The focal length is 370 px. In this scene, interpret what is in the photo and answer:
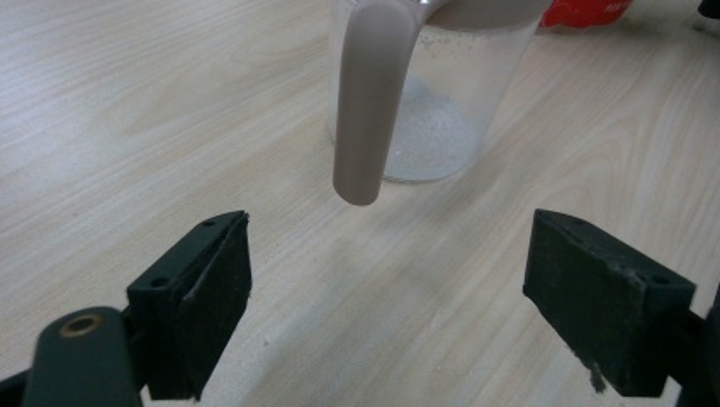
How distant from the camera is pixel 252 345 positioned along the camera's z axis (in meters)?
0.125

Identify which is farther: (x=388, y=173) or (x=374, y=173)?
(x=388, y=173)

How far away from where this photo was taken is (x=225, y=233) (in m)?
0.084

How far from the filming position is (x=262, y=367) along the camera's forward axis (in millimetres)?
121

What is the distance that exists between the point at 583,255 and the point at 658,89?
0.776 ft

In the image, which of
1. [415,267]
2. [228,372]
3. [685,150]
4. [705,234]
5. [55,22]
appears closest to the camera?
[228,372]

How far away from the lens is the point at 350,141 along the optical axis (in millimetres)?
116

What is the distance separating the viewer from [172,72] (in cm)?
20.8

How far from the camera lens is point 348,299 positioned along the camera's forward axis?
0.137 meters

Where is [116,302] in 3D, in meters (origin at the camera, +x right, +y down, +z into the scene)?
(-0.086, 0.035, 0.130)

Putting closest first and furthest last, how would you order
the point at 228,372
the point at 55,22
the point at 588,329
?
the point at 588,329, the point at 228,372, the point at 55,22

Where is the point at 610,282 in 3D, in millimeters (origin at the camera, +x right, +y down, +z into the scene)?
(45, 14, 66)

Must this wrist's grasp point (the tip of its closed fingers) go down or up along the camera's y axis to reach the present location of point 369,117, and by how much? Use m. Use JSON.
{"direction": "up", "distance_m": 0.033}

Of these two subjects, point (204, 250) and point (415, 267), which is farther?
point (415, 267)

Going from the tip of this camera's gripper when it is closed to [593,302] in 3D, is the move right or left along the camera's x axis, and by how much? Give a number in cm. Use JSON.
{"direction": "right", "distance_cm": 3.6}

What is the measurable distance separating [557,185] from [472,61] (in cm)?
9.1

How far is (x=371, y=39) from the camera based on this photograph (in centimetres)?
9.4

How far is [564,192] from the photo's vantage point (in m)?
0.177

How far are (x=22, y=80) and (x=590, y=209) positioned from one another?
296 mm

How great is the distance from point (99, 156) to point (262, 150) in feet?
0.241

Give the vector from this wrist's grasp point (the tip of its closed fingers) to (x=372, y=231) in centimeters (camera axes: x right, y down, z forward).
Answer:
(-0.4, 0.4, 4.2)

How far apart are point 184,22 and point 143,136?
106mm

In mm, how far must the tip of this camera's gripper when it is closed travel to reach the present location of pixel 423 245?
45

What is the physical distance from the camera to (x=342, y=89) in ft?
0.352

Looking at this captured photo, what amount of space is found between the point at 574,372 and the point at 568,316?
67 mm

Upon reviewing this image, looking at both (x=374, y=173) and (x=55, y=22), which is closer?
(x=374, y=173)

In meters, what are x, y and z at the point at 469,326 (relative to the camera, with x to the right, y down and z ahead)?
(0.040, 0.045, 0.135)
